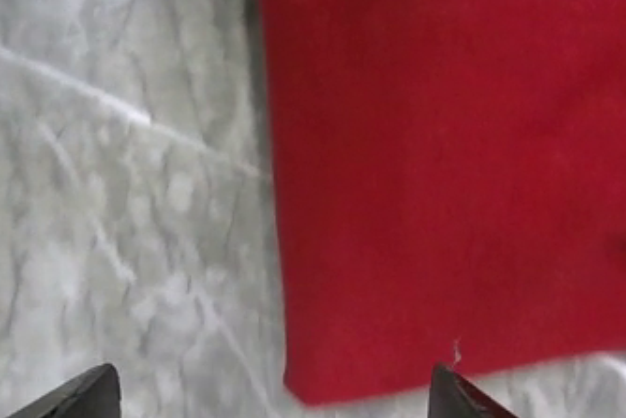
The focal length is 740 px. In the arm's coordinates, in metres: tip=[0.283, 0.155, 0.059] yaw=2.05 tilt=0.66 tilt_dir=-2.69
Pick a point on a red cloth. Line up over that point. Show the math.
Red cloth: pixel (574, 81)
Spot straight below the gripper: (275, 324)
Offset right in the image ≈ 0.070 m
Offset up in the image ≈ 0.062 m
Image right, in the arm's axes = (cos(yaw), sin(yaw)) = (cos(2.05), sin(2.05)) = (-0.461, 0.887)
Image up, in the arm's axes = (-sin(yaw), cos(yaw)) = (-0.887, -0.461)
Move = offset right · image right + offset up · image up = 0.070 · (-0.461, 0.887) + 0.062 · (-0.887, -0.461) = (-0.087, 0.034) m
New position = tip + move = (0.283, 0.155) + (-0.087, 0.034) = (0.196, 0.189) m
Length of the move = √((-0.087)² + 0.034²) = 0.093 m
Lined up before the move (within 0.02 m)? 0.093 ≥ 0.02, so no
